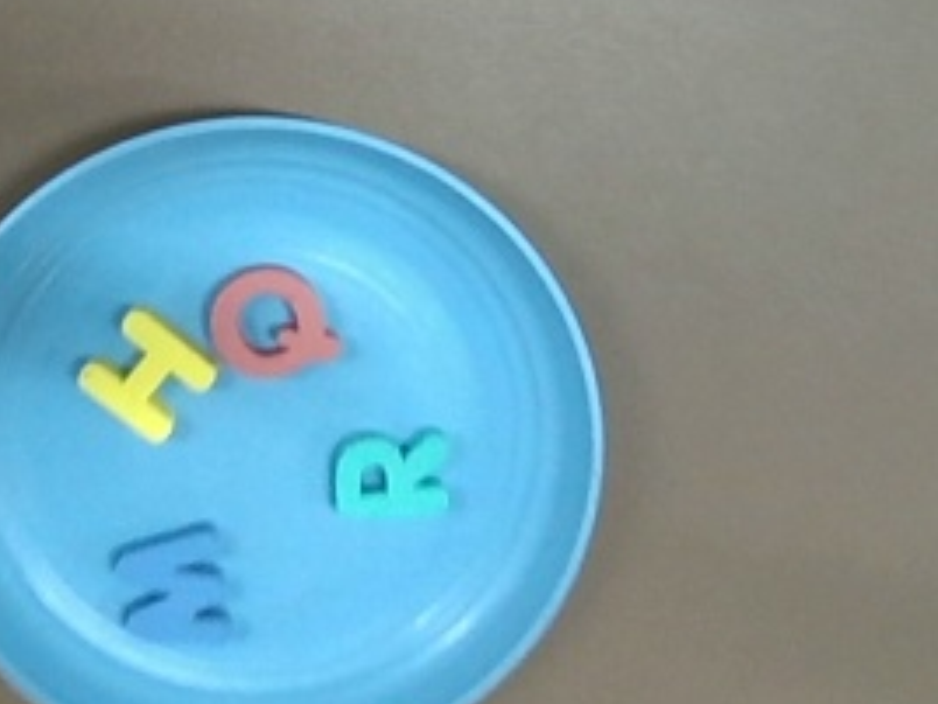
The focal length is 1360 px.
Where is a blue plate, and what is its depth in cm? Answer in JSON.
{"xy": [257, 432], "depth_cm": 40.2}
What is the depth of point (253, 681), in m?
0.415
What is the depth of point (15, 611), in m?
0.403
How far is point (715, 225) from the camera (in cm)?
39.6
